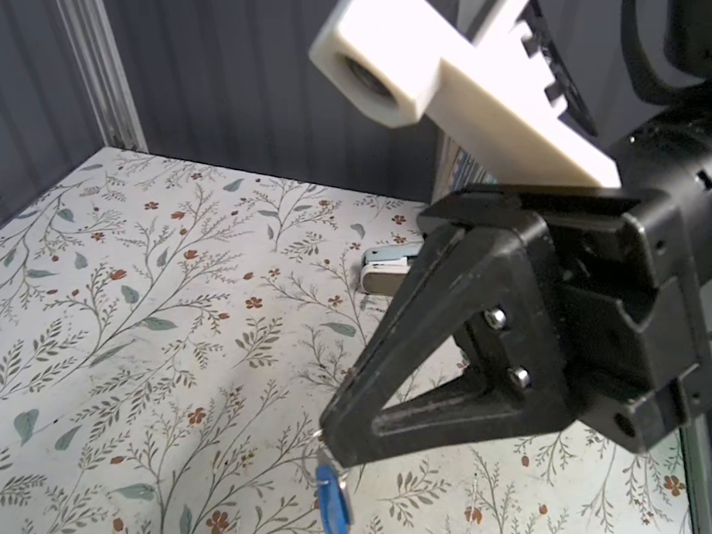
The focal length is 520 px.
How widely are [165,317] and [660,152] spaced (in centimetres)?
43.4

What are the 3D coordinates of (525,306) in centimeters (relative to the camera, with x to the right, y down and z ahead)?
(5.0, 1.1, 15.2)

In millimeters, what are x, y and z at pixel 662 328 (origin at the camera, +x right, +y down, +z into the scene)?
(79, 15, 132)

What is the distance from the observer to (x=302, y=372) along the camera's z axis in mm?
443

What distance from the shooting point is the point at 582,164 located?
148 mm

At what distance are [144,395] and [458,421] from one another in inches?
13.37

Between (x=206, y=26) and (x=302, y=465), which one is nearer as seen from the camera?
(x=302, y=465)

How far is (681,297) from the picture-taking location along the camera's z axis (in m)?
0.13

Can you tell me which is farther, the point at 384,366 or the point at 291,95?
the point at 291,95

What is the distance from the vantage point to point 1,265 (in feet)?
1.81

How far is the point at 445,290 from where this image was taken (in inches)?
6.01

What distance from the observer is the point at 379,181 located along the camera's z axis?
0.70 metres

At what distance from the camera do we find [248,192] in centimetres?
65.3

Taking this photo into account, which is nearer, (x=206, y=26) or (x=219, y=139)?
(x=206, y=26)

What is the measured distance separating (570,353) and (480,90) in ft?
0.25

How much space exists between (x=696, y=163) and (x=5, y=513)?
0.44 meters

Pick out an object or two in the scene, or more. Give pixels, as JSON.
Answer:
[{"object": "blue tag", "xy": [334, 515]}]

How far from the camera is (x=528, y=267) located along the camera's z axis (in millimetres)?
149
